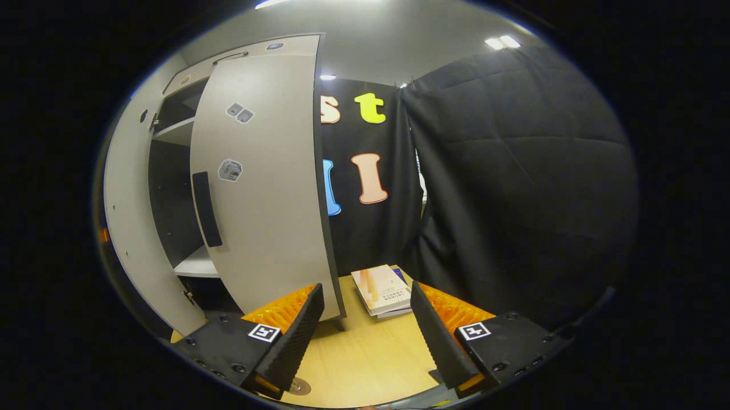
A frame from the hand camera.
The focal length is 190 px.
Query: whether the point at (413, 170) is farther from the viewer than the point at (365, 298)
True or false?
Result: True.
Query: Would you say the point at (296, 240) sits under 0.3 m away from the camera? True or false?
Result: False.
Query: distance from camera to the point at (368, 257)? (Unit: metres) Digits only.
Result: 1.031
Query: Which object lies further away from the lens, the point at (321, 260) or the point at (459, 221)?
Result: point at (459, 221)
